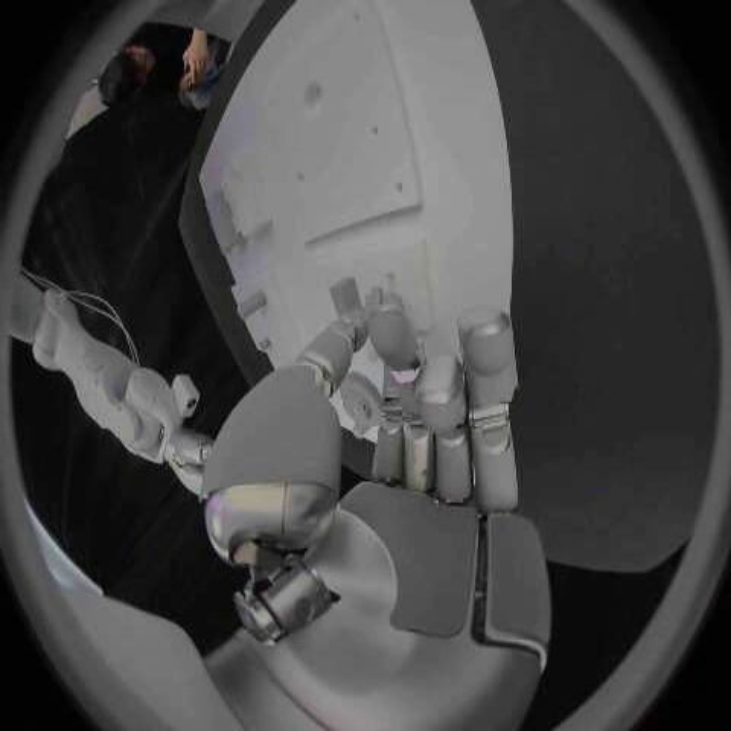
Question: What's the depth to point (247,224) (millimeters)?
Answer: Somewhere near 180 mm.

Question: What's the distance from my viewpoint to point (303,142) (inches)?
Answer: Depth: 4.4 in.

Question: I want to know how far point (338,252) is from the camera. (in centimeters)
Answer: I'd say 15.7 cm.

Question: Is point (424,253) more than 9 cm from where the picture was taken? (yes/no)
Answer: Yes

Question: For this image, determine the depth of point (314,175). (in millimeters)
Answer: Roughly 123 mm from the viewpoint.

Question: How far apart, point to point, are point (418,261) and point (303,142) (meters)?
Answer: Straight line: 0.110 m.

